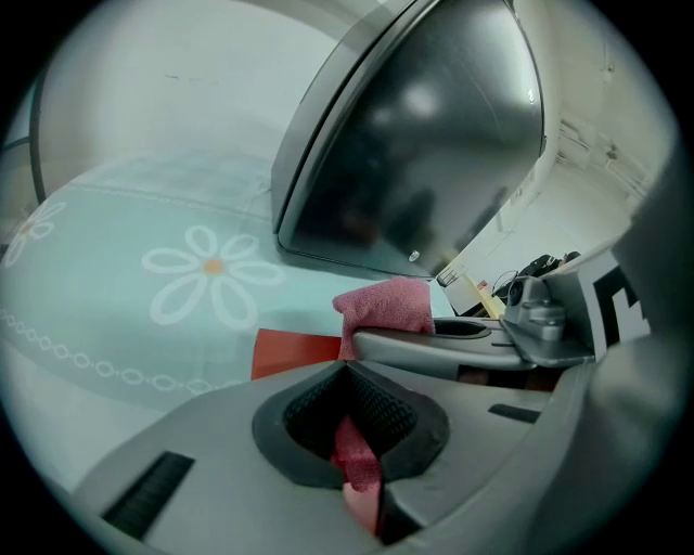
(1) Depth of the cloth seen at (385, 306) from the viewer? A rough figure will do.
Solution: 10 cm
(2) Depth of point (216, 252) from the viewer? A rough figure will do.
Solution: 16 cm
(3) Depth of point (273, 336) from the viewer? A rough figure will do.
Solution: 11 cm
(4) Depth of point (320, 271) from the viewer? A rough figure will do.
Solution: 24 cm
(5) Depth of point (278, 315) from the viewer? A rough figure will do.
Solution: 16 cm
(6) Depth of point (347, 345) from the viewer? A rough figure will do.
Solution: 11 cm
